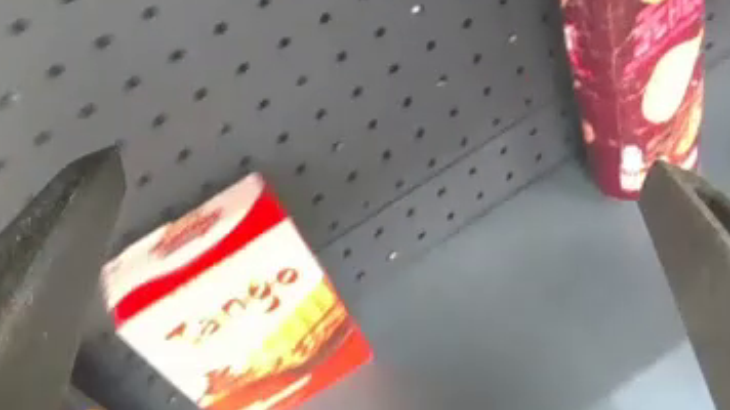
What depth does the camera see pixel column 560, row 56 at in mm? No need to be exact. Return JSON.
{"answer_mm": 428}
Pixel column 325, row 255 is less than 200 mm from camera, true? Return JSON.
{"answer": false}
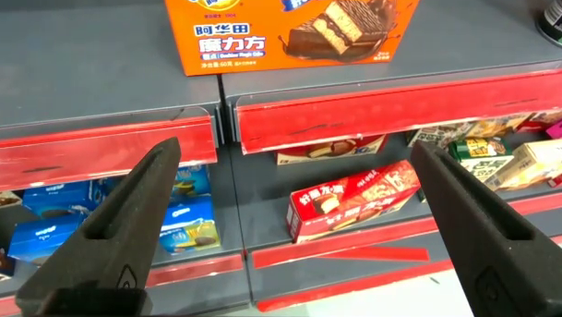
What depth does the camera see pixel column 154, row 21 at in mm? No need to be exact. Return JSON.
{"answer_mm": 285}
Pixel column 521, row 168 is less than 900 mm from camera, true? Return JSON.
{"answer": true}
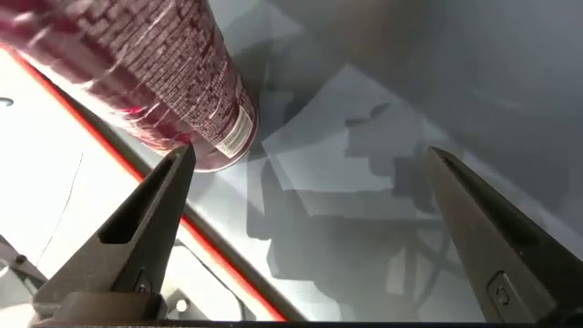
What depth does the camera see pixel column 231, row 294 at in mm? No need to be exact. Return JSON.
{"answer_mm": 187}
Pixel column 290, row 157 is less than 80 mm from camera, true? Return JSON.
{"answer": false}
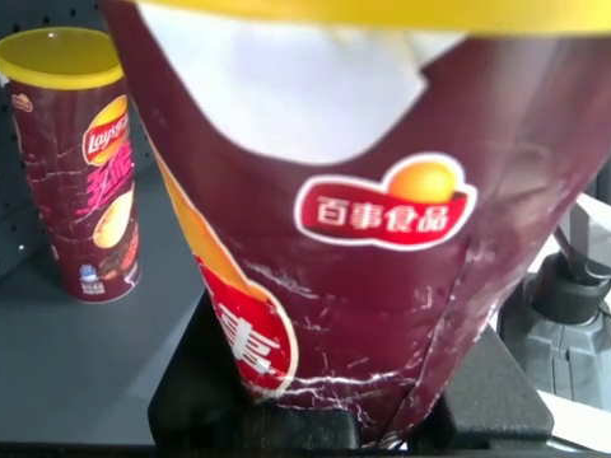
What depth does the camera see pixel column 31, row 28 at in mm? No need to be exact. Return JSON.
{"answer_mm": 288}
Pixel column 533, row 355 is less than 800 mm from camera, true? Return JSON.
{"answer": true}
